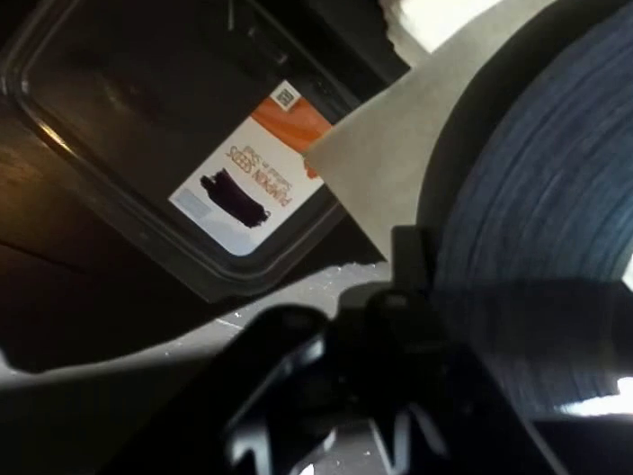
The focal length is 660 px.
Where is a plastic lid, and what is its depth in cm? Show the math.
Position in the image: (151, 73)
Endpoints: (95, 209), (271, 17)
Size in the image = sqrt((271 - 95)**2 + (209 - 17)**2) = 260 px
Actual size ~ 13.6 cm
Distance from the camera = focal length * actual size / size in the image = 660 * 13.6 / 260 = 34.5 cm
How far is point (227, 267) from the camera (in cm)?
36.0
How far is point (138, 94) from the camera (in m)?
0.327
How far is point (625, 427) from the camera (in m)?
0.094
